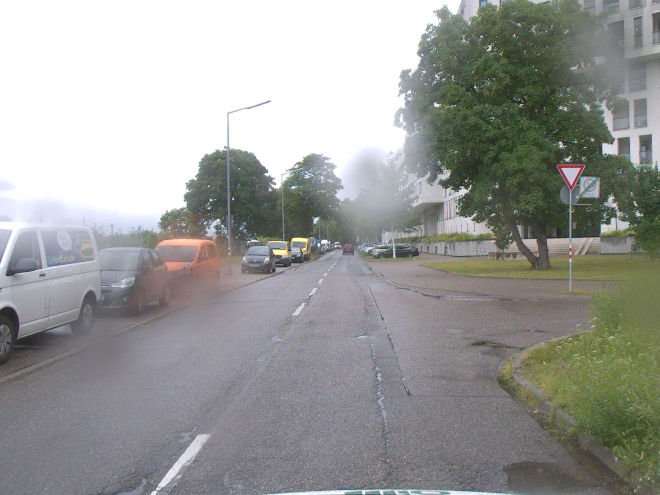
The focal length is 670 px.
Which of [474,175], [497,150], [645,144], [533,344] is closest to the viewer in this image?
[533,344]

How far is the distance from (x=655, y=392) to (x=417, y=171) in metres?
27.5

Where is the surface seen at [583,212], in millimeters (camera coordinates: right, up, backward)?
(11550, 1515, -29777)

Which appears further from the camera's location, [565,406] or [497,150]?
[497,150]

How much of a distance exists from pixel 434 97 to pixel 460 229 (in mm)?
48503

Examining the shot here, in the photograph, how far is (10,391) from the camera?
789 cm

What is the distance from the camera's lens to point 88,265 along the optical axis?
41.2 feet

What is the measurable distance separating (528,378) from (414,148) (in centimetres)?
2183

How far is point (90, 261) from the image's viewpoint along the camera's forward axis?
1269 centimetres

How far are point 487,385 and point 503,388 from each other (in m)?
0.18

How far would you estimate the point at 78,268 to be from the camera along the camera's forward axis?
1205 cm

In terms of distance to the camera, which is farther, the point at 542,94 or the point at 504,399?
the point at 542,94

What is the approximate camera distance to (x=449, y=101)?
29202mm

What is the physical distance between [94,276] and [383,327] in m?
5.53

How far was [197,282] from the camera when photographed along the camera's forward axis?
21.3 m

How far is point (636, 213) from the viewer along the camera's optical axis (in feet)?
89.2

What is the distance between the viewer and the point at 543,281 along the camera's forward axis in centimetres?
2372

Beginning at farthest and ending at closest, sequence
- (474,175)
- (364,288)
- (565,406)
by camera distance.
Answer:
1. (474,175)
2. (364,288)
3. (565,406)

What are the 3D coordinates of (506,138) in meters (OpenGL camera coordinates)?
(7.60, 4.45, -28.31)

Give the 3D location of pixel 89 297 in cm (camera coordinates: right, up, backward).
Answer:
(-456, -90, -1287)

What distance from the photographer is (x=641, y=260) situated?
33022 mm

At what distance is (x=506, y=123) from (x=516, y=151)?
226cm

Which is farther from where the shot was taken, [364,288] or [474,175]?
[474,175]
